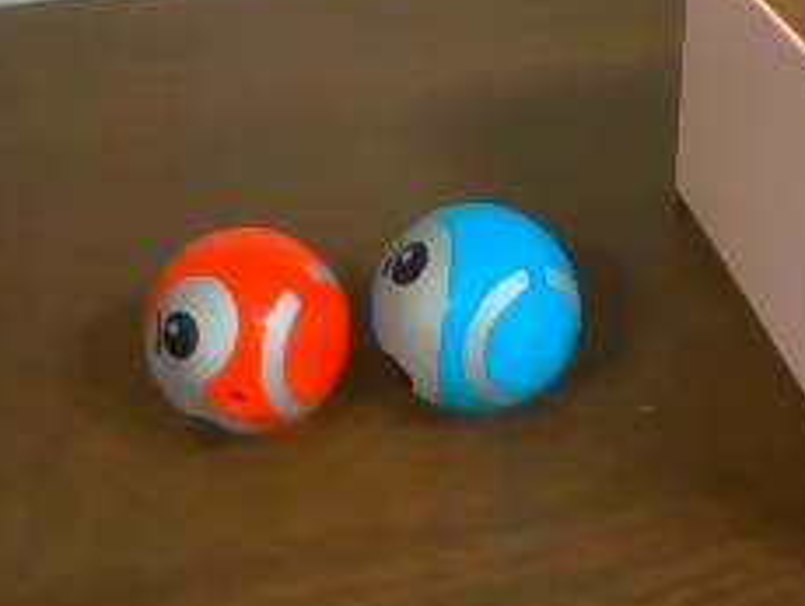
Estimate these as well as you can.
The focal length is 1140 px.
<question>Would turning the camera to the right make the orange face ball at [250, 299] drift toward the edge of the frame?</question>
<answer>yes</answer>
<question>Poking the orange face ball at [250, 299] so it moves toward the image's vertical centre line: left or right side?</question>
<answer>left</answer>
